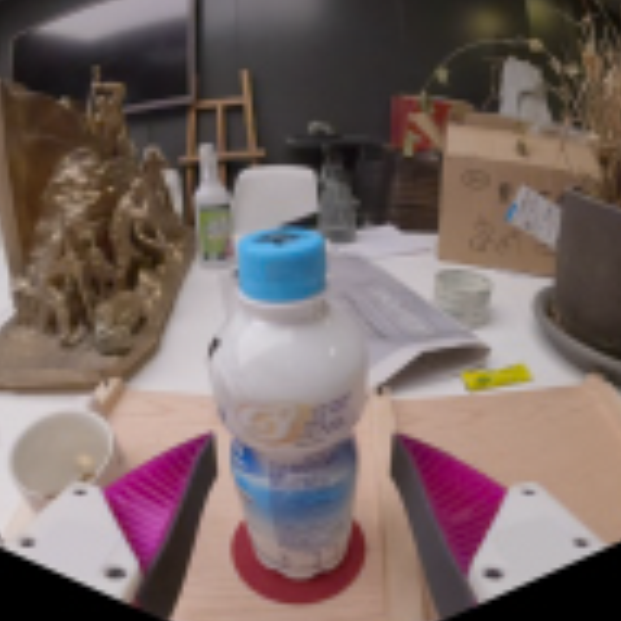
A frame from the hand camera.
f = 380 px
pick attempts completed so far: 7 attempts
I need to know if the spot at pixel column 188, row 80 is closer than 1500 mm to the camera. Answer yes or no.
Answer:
no
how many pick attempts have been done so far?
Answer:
7 attempts have been completed so far.
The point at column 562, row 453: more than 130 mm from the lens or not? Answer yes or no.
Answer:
yes
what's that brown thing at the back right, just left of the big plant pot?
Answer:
a cardboard box
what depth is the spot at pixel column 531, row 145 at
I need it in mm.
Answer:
581 mm
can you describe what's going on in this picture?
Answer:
a white plastic bottle with a blue cap stands on a red circle between the two magenta and grey fingers of a gripper. around it is a cluttered white table with a bronze-looking sculpture, a cup, some papers, a cardboard box and a potted plant. a dark wall, a screen and a wooden easel are in the background.
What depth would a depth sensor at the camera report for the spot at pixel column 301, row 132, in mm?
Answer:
2142 mm
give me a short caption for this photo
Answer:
a robot gripper poised around a blue-capped bottle on a cluttered table.
